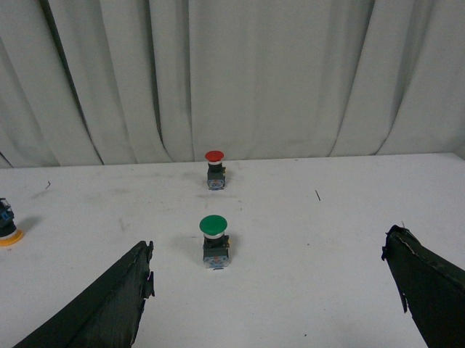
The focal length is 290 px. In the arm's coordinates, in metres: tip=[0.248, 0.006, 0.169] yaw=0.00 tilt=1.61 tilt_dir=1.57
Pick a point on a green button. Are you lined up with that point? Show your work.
Green button: at (213, 225)
Where the gripper would land, going straight down: below the image
Offset right in the image ≈ -0.040 m
Offset up in the image ≈ 0.241 m
Image right, in the arm's axes = (cos(yaw), sin(yaw)) = (cos(0.00), sin(0.00)) = (1.000, 0.000)
Image up, in the arm's axes = (-sin(yaw), cos(yaw)) = (0.000, 1.000)
Move = offset right * image right + offset up * image up = -0.040 * (1.000, 0.000) + 0.241 * (0.000, 1.000) = (-0.040, 0.241) m
Goal = tip + move = (0.248, 0.006) + (-0.040, 0.241) = (0.208, 0.247) m
Distance to move = sqrt((-0.040)^2 + 0.241^2) = 0.244 m
Lined up (within 0.02 m)? 0.244 >= 0.02, so no
